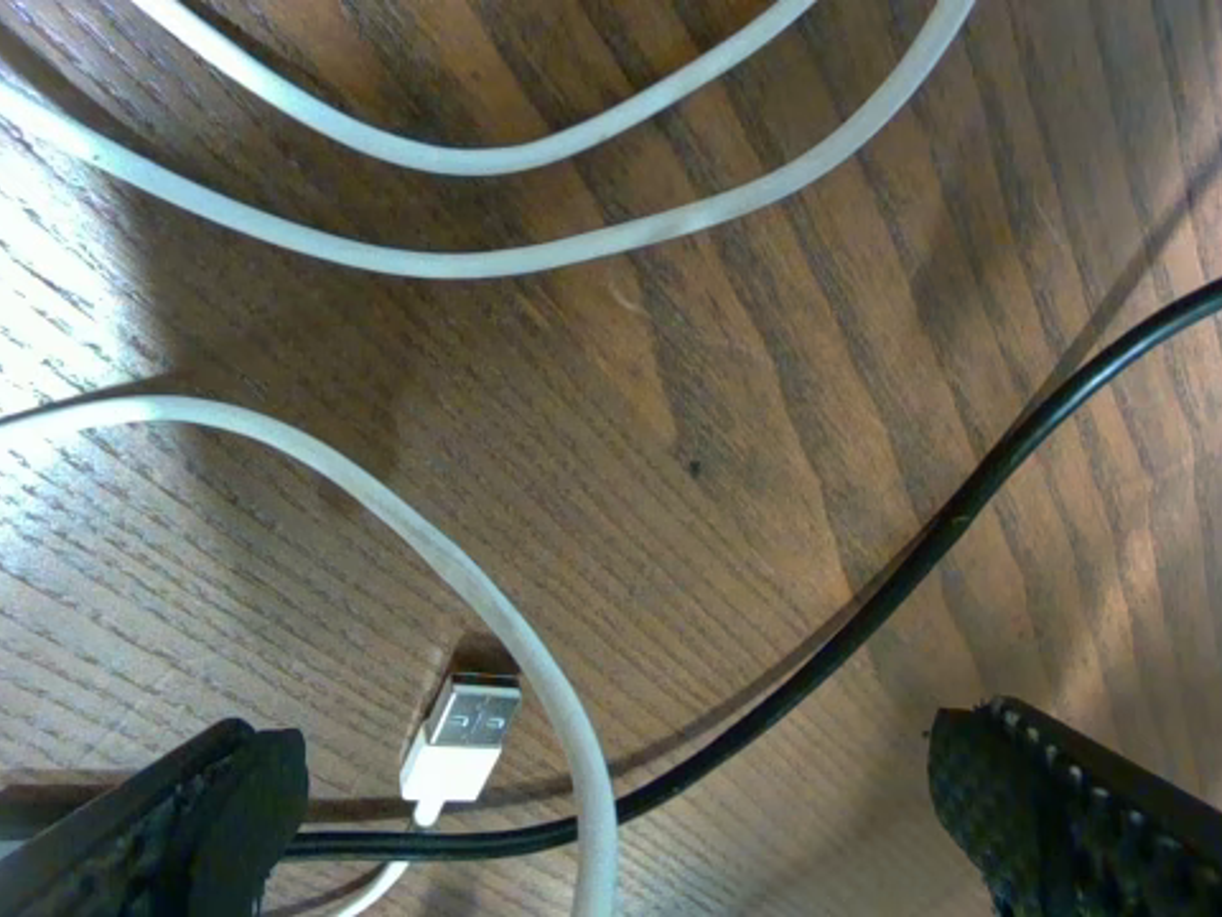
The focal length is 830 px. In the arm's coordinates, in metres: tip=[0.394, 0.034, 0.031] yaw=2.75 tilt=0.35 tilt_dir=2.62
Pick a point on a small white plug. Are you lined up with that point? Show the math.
Small white plug: pixel (459, 739)
Where the gripper would land: (518, 560)
Offset right in the picture ≈ -0.012 m
Offset up in the picture ≈ -0.032 m
Picture right, in the arm's axes = (cos(yaw), sin(yaw)) = (cos(2.75), sin(2.75)) = (-0.924, 0.382)
Picture up, in the arm's axes = (-sin(yaw), cos(yaw)) = (-0.382, -0.924)
Move = offset right × picture right + offset up × picture up = -0.012 × (-0.924, 0.382) + (-0.032) × (-0.382, -0.924) = (0.023, 0.025) m
Goal = tip + move = (0.394, 0.034) + (0.023, 0.025) = (0.417, 0.059) m
Distance to move = √(0.023² + 0.025²) = 0.034 m
Lined up (within 0.02 m)? 0.034 ≥ 0.02, so no
